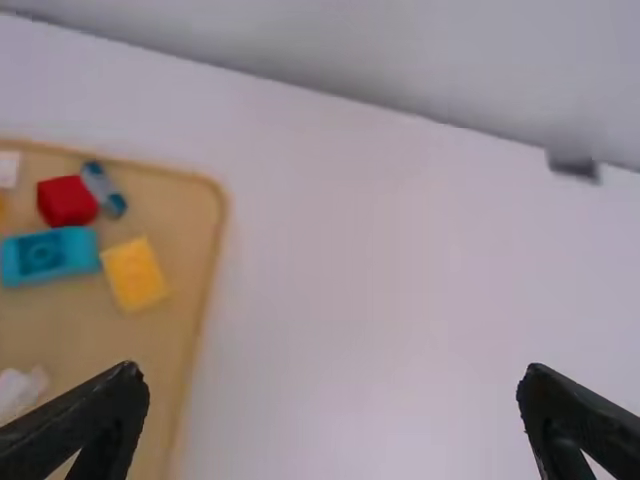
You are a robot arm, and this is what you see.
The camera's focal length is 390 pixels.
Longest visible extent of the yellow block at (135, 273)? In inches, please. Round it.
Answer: 2
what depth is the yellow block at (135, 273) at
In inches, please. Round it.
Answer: 11
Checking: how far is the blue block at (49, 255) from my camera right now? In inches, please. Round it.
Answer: 11
